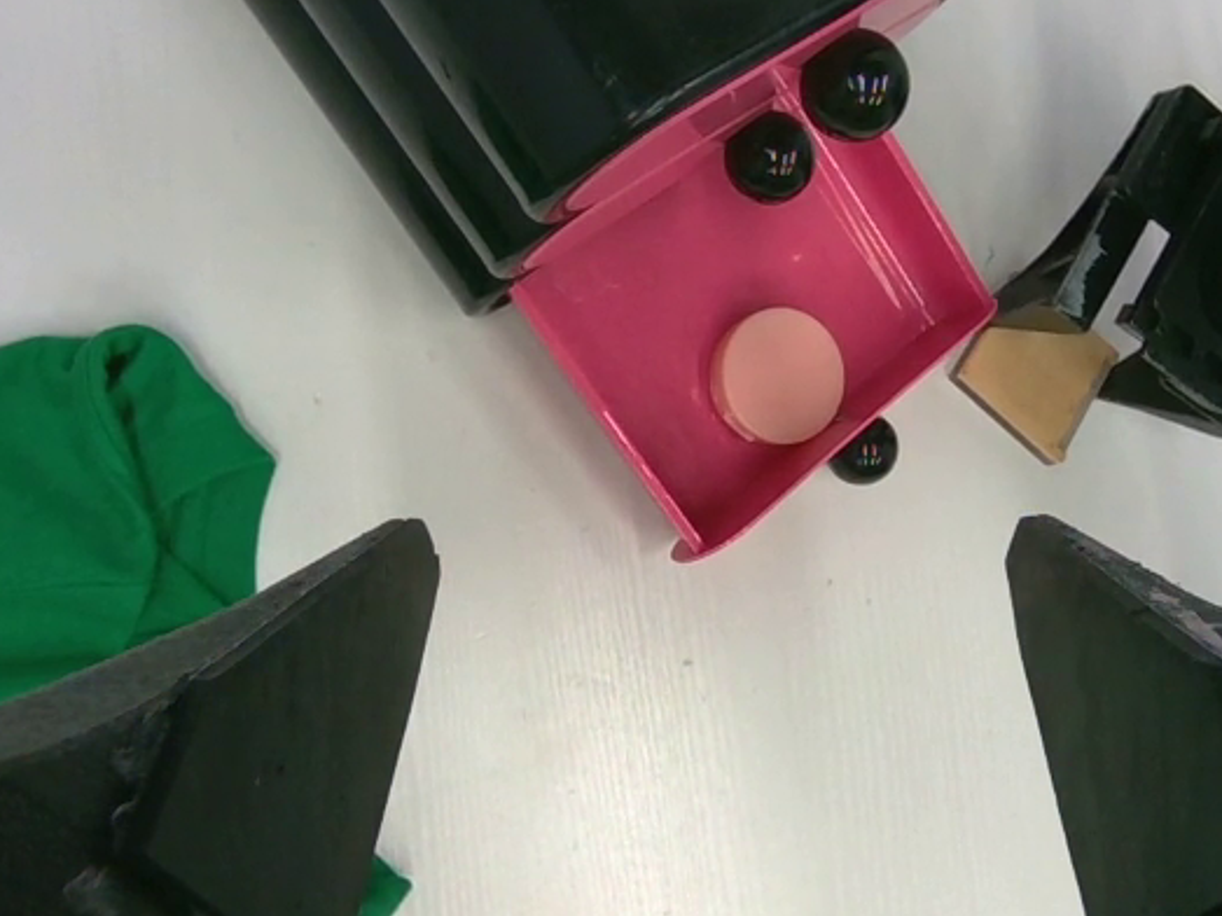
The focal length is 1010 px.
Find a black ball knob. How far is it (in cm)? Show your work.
Pixel: (858, 73)
Endpoints: (819, 125), (897, 47)
Size in pixels = √((897 - 819)² + (125 - 47)²) = 110 px
Physical size ≈ 2.9 cm
Depth = focal length × physical size / size in pixels = 1010 × 2.9 / 110 = 26.6 cm
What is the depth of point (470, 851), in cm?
35.9
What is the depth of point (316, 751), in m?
0.11
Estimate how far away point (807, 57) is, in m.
0.27
